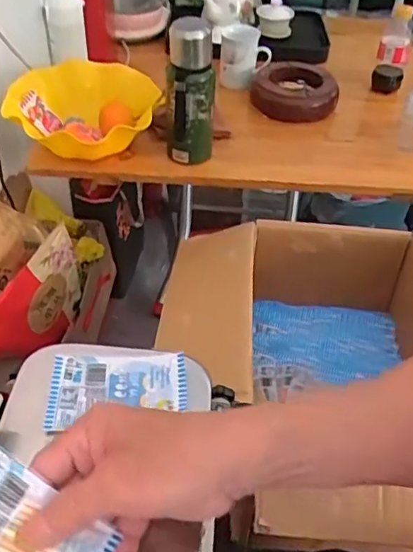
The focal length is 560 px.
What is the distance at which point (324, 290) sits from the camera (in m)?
0.945

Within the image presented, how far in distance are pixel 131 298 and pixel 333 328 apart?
695mm

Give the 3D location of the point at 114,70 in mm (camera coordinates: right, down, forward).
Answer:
(-160, -356, 977)

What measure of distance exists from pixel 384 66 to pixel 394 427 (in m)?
1.078

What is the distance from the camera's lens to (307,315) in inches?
37.83

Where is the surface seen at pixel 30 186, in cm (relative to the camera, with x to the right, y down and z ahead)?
(-36.8, -18.7, 117.8)

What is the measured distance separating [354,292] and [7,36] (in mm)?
733

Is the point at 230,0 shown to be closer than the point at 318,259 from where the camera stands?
No

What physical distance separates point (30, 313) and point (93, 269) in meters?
0.296

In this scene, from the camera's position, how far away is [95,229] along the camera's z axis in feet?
4.064

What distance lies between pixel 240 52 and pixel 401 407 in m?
0.905

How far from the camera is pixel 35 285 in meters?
0.875

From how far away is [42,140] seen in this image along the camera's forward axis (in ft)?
2.900

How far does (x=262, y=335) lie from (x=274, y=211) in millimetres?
788

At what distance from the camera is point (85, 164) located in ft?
3.070

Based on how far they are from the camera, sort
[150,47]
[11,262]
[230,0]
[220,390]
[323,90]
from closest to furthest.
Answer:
[220,390], [11,262], [323,90], [230,0], [150,47]

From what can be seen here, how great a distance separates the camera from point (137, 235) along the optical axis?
147.1 centimetres

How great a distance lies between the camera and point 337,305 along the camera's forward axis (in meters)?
0.971

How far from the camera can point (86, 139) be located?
909mm

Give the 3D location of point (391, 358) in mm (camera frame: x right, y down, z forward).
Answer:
(299, 133, 903)

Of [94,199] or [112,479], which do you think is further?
[94,199]

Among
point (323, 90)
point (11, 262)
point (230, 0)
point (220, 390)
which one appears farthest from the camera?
point (230, 0)

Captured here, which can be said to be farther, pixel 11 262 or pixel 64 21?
pixel 64 21
